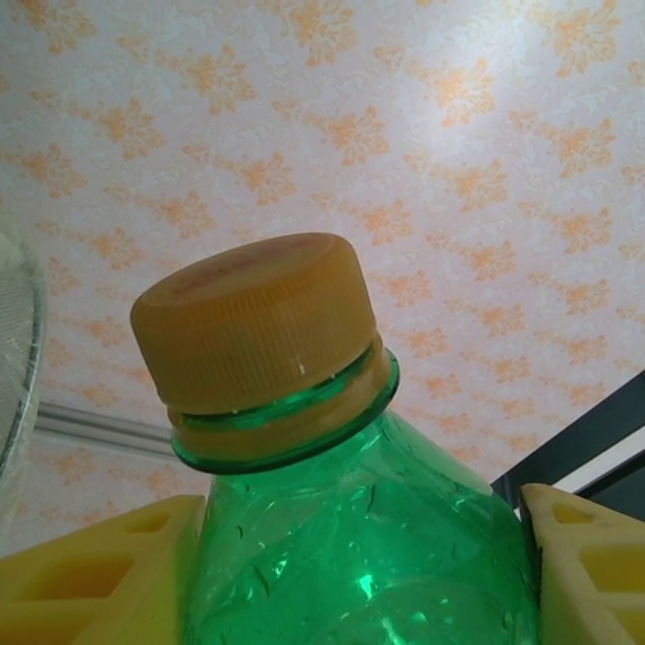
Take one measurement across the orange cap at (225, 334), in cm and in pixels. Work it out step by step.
True size ≈ 3.3 cm
Edge pixels: (146, 361), (366, 288)
Size in the image = √((366 − 146)² + (361 − 288)²) = 232 px
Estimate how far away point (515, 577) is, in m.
0.08
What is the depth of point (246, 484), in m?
0.08
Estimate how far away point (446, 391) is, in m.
0.73
